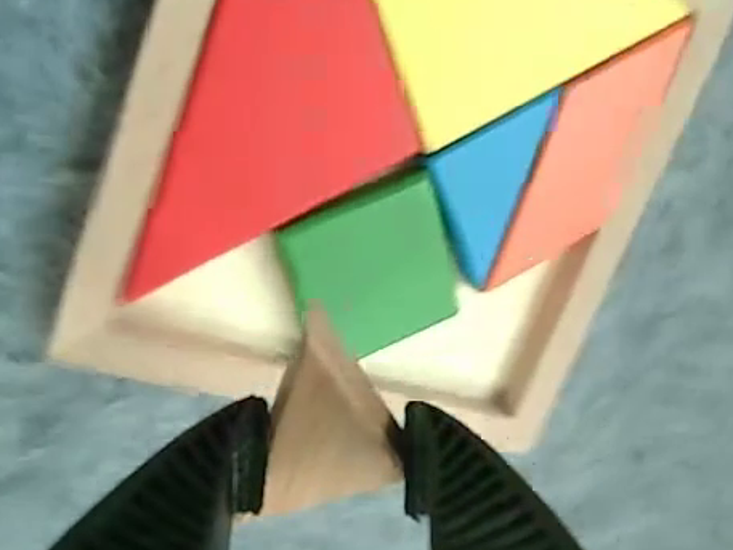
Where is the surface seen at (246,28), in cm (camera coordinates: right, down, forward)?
(-2.2, -4.6, 13.4)

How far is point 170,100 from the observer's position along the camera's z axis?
134mm

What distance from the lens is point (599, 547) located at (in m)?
0.232

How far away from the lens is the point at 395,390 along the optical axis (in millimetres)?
176

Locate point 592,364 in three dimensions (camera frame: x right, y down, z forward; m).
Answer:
(0.064, 0.025, 0.206)

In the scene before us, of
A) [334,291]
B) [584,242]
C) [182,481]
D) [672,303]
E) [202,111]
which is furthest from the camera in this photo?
[672,303]

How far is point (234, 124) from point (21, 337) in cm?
6.1

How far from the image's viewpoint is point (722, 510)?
25.1cm

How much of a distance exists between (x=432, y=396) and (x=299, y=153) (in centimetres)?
7.3

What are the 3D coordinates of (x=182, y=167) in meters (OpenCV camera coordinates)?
(-0.035, -0.021, 0.138)

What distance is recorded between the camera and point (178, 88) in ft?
0.439

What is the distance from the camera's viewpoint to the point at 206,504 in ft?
0.315

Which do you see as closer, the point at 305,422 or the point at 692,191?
the point at 305,422

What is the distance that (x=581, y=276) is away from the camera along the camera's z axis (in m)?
0.183

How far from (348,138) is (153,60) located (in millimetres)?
41

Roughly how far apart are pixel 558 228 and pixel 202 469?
0.107 meters

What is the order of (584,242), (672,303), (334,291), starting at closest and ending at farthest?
(334,291), (584,242), (672,303)

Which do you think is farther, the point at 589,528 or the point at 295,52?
the point at 589,528

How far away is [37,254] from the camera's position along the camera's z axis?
141 mm

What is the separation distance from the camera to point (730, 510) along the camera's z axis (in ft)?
0.828

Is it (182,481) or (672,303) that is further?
(672,303)

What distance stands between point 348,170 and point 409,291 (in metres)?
0.032

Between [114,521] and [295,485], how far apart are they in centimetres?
3.4
